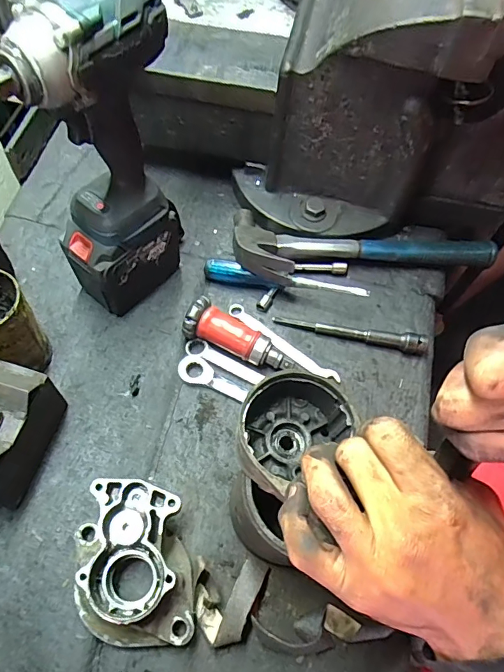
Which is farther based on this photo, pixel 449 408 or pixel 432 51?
pixel 432 51

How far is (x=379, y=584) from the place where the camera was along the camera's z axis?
0.20m

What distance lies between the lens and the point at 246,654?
1.252 feet

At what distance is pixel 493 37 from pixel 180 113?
0.33 metres

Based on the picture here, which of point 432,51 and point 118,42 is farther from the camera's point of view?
point 432,51

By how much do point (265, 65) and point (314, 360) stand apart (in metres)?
0.34

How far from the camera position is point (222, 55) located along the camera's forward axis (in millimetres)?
551

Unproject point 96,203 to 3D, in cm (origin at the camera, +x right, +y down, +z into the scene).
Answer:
(-15.5, -12.9, 44.8)

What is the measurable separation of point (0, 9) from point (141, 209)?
22.61 inches

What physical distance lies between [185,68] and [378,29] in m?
0.22

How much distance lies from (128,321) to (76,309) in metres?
0.07

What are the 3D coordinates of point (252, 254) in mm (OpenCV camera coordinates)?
(0, -92, 536)

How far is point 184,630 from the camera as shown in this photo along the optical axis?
1.208 ft

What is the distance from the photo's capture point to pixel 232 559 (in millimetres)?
417

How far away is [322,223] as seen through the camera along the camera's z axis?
0.59 metres

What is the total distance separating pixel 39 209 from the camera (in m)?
0.62

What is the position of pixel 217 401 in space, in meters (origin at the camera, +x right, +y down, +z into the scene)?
(-0.040, 0.076, 0.500)

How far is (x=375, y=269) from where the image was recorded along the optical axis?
0.60 metres

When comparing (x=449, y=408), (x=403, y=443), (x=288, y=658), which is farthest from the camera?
(x=288, y=658)

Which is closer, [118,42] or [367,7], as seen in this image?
[118,42]

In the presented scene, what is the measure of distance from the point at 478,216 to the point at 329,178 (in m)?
0.21

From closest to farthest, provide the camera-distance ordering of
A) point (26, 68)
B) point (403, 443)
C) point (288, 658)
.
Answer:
point (403, 443) < point (26, 68) < point (288, 658)

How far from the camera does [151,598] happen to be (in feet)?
1.20
